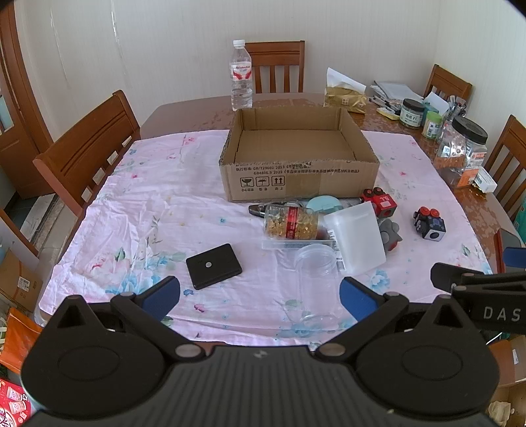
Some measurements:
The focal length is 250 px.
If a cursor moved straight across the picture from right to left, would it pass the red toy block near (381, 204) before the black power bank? yes
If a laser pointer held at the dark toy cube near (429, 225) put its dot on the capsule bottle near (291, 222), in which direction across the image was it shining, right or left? left
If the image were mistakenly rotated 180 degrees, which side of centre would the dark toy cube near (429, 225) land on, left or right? left
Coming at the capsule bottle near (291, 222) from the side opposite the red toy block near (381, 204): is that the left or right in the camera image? left
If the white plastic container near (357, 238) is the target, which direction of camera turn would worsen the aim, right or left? left
